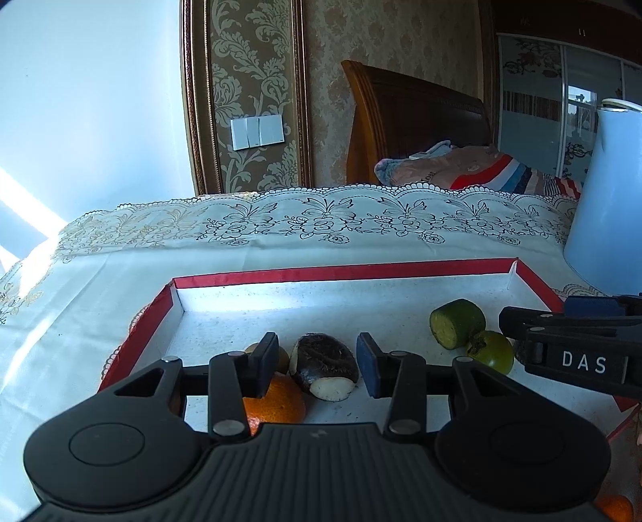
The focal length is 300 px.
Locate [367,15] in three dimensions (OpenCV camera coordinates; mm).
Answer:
(211, -1066, 932)

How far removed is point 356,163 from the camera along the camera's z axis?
3.602ft

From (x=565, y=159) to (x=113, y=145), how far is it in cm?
370.3

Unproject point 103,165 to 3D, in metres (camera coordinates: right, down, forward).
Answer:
(-0.532, -0.252, 0.576)

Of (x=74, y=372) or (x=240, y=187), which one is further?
(x=240, y=187)

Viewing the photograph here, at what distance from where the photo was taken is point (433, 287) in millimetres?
239

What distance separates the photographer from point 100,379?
16.9 centimetres

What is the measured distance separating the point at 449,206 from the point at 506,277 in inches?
9.35

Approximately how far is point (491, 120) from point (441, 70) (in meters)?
1.259

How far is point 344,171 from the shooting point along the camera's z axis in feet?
3.783

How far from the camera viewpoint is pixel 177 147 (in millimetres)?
660

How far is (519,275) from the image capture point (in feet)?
0.756

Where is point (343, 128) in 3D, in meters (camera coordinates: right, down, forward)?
(0.099, -0.533, 1.073)

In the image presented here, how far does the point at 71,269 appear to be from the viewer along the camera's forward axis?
31.3cm

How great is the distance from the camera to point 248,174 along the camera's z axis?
818 millimetres

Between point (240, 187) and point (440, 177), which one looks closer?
point (240, 187)

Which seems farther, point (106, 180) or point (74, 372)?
point (106, 180)

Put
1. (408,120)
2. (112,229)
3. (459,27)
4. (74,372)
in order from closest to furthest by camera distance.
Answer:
(74,372) → (112,229) → (408,120) → (459,27)

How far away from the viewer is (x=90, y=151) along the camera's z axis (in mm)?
538

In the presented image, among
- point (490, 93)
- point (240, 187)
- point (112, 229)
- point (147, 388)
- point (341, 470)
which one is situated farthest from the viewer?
point (490, 93)

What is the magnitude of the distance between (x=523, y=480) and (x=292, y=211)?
0.427 meters

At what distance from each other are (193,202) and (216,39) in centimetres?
47.9

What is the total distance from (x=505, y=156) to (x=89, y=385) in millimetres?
2013
